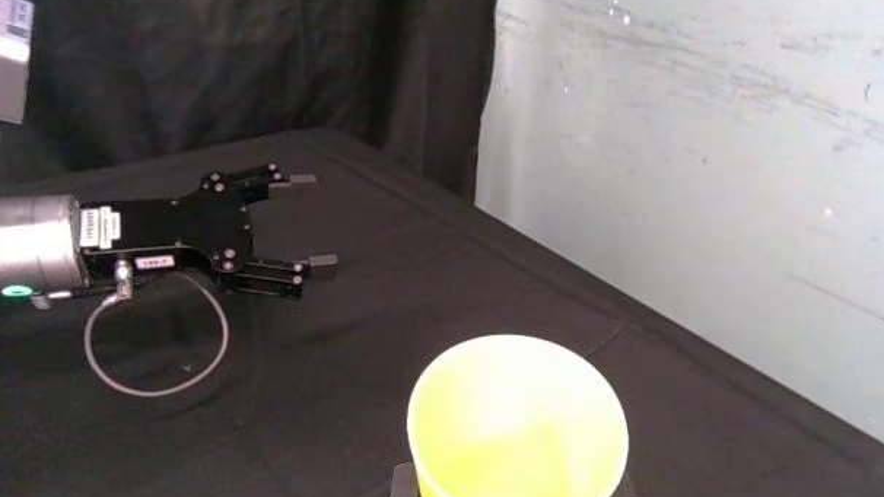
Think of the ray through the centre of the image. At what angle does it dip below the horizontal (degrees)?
31 deg
